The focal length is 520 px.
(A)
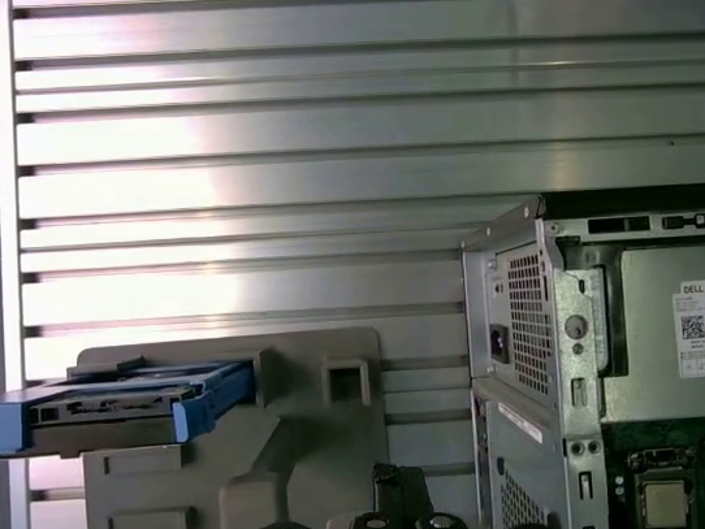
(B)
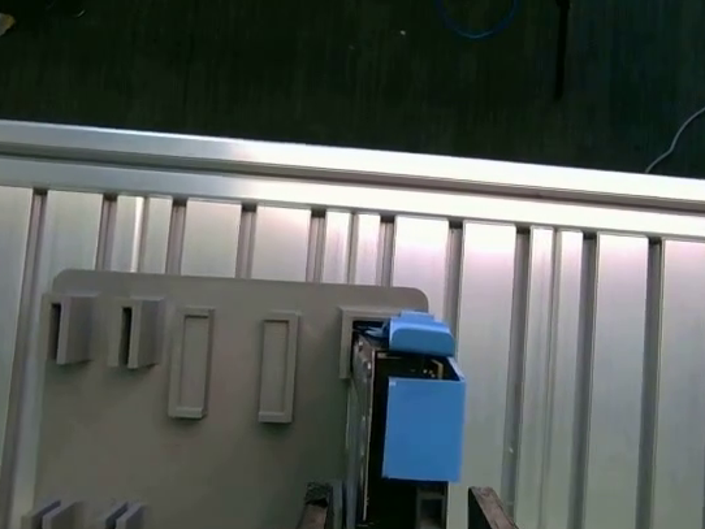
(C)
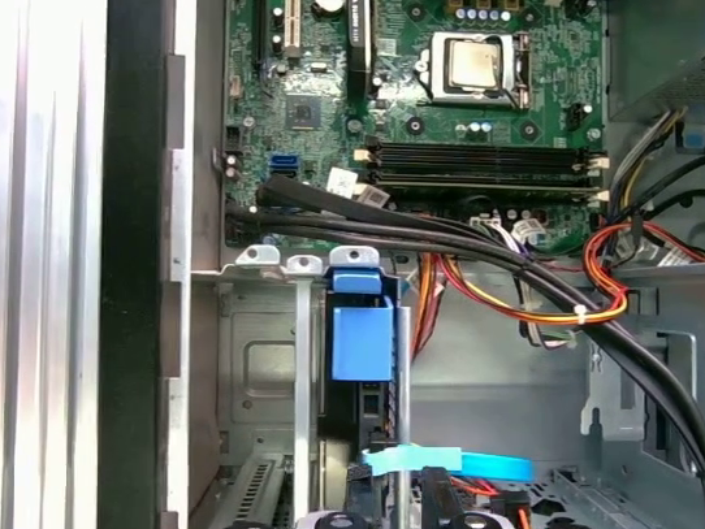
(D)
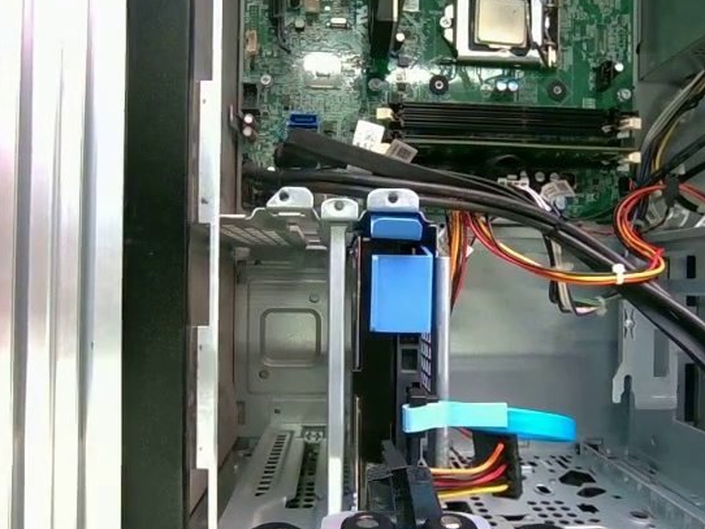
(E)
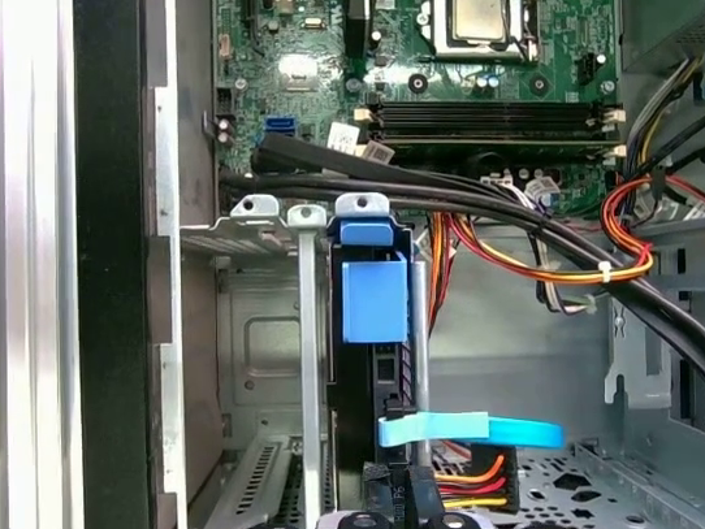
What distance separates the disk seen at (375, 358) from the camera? Close to 0.167m.
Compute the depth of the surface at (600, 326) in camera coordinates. Its depth is about 0.326m.
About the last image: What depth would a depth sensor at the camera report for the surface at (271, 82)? Around 0.308m.
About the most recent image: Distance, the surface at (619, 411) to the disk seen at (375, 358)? It's about 0.235m.
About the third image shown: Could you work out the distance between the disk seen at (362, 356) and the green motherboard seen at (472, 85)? About 0.219m, straight-line.
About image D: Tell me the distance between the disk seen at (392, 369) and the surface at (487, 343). I'd say 0.171m.
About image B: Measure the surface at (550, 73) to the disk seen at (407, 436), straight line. About 1.226m.
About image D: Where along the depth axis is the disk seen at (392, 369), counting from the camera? It's about 0.175m away.
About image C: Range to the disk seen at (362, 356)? The camera is 0.182m from the disk seen at (362, 356).
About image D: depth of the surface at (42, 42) 0.331m, roughly.
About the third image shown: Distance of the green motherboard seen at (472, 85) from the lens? The depth is 0.328m.
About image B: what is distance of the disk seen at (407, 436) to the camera 0.130m from the camera.
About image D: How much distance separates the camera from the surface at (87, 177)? Its depth is about 0.328m.
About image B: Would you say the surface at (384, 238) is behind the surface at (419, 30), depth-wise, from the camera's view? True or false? false
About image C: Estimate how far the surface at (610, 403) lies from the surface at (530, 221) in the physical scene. They're about 0.115m apart.
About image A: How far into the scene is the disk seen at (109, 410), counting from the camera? It's roughly 0.225m from the lens.
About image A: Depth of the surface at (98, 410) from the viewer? Looks like 0.225m.
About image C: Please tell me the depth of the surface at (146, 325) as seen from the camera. 0.164m, roughly.
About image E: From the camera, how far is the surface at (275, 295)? Estimated at 0.317m.
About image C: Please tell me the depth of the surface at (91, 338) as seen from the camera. Close to 0.335m.
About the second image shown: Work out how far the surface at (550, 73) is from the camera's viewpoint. About 1.169m from the camera.
